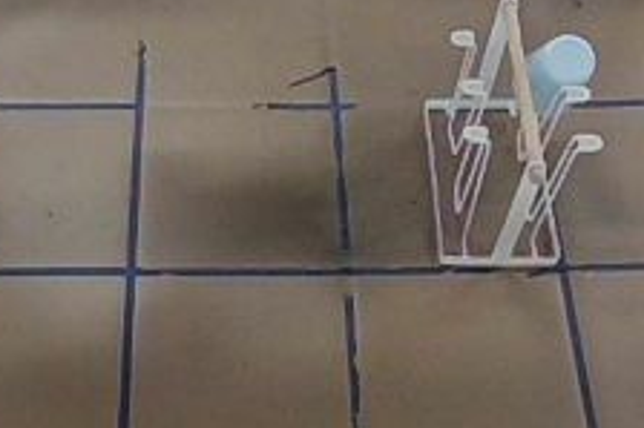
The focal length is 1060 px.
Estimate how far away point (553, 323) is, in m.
1.147
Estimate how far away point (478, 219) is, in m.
1.201
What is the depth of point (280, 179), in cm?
124.5
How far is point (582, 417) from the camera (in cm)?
109.0
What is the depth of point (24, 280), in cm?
118.1
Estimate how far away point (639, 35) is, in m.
1.350
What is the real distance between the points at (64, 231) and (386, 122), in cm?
40.9
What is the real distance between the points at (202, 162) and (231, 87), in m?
0.121
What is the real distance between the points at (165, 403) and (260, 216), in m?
0.258
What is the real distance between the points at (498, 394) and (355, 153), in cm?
34.3
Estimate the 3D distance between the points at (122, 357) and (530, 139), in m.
0.473
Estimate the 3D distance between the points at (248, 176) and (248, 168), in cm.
1.3
